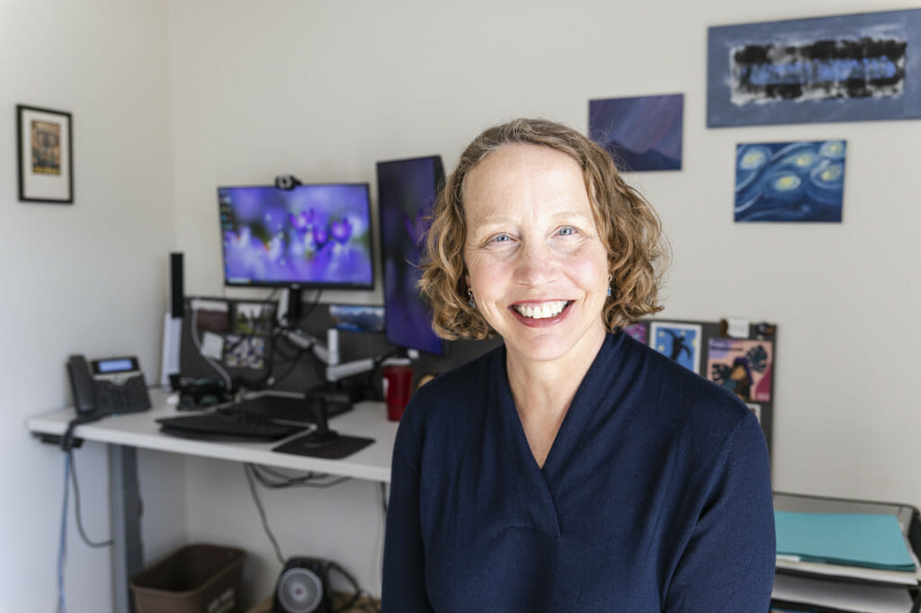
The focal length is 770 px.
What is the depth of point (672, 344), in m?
2.357
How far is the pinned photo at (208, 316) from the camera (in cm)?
311.1
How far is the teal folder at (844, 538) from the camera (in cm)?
181.5
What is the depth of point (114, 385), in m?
2.662
